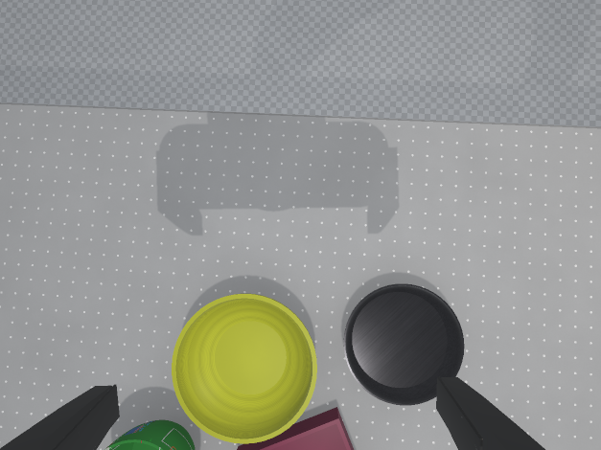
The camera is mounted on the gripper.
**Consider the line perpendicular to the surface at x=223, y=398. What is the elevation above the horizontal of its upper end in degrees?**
Around 59°

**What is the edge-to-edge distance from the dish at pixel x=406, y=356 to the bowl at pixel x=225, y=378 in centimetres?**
Around 1.9cm

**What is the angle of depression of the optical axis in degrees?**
Around 85°

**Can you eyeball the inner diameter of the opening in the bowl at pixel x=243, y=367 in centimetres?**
Around 8.9cm

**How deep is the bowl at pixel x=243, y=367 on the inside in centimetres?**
Around 2.2cm

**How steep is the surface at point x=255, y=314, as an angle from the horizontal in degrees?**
Around 29°

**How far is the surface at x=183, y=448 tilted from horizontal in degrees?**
Around 85°

